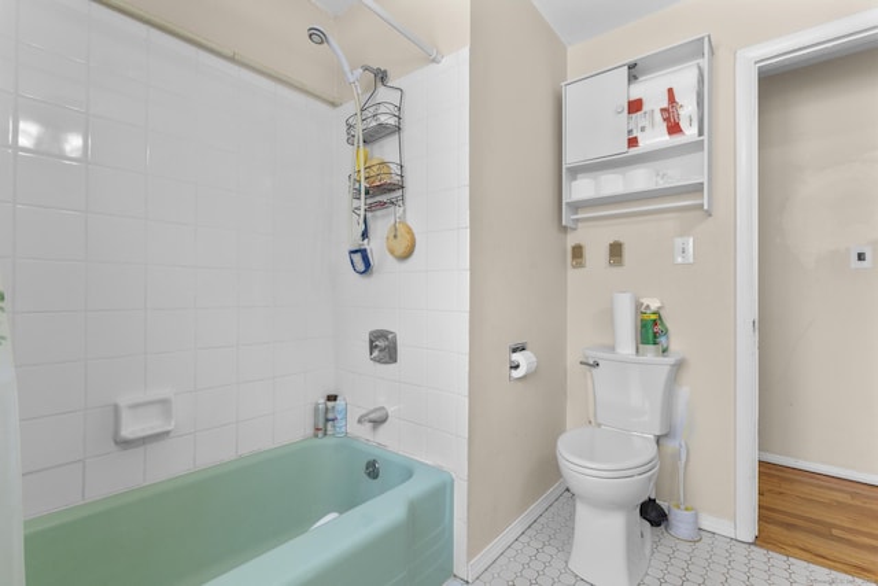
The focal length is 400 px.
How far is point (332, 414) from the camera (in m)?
1.817
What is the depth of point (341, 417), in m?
1.814
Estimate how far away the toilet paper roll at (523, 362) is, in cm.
167.9
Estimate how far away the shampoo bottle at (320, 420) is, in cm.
180.6
